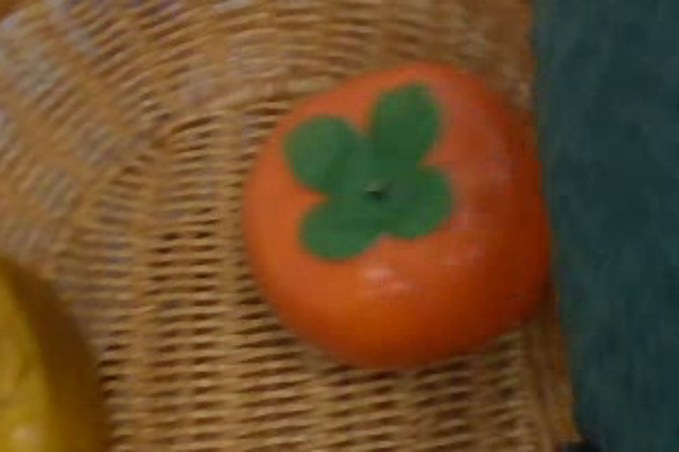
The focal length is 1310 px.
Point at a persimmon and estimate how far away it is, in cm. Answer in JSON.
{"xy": [394, 218], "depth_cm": 35.1}
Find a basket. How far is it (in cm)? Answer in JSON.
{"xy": [62, 109], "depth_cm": 44.8}
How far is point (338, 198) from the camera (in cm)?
35.7
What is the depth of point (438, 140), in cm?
35.3
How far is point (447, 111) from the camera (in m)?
0.355
